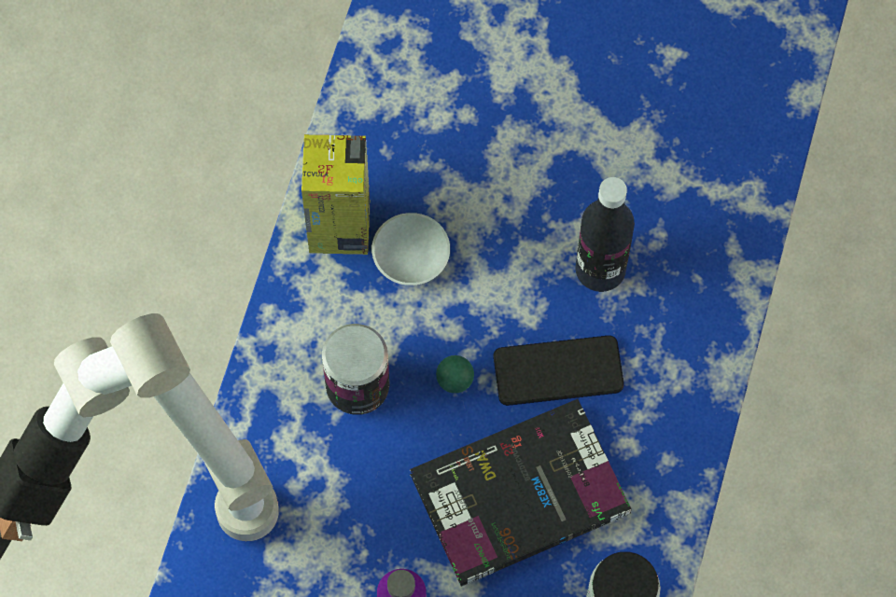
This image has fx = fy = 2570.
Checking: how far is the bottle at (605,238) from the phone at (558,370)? 0.18 metres
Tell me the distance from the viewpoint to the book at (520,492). 2.91 metres
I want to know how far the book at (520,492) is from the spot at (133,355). 0.70 metres
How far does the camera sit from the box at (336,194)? 2.87 metres
